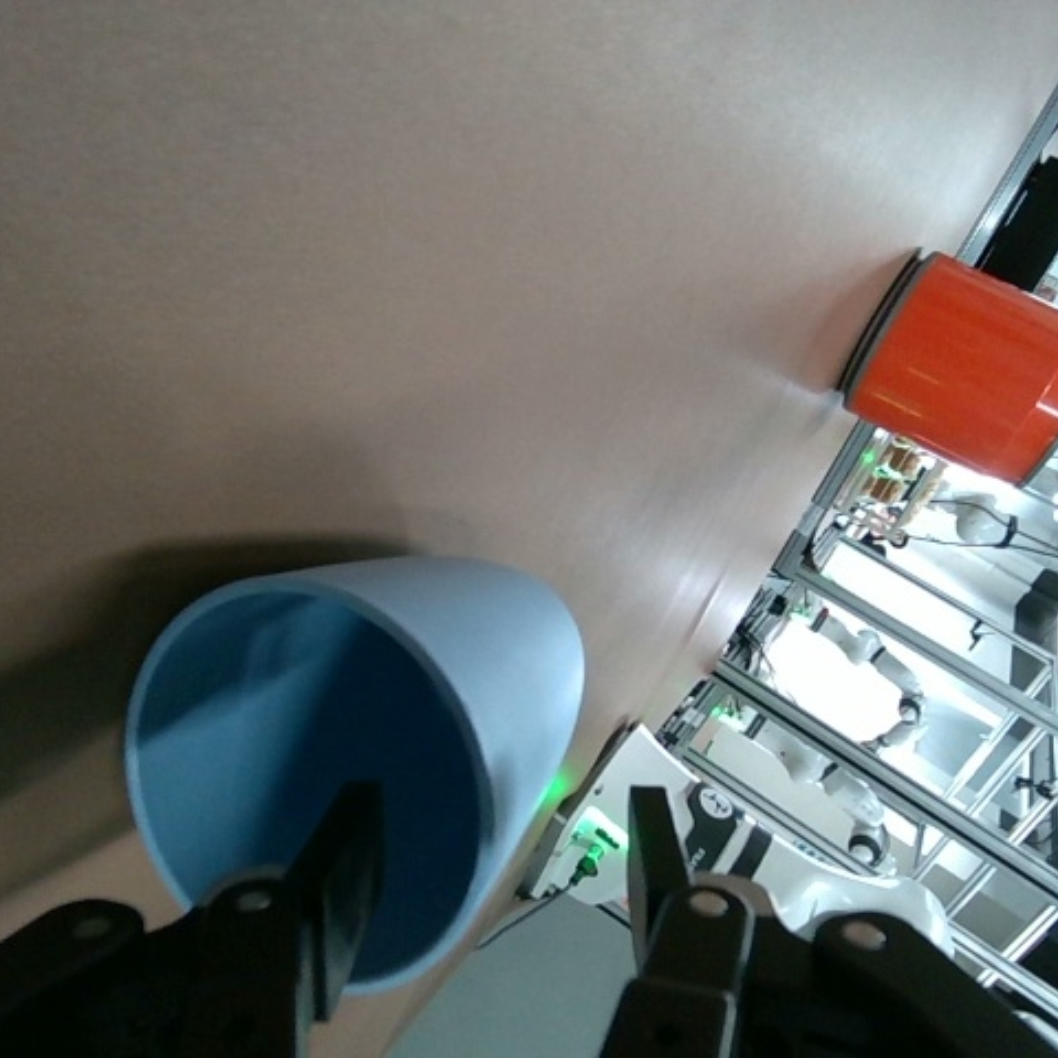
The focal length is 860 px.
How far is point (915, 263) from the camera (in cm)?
87.4
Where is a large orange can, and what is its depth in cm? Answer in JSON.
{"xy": [975, 369], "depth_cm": 80.3}
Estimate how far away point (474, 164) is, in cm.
16.9
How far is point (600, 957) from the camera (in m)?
1.01
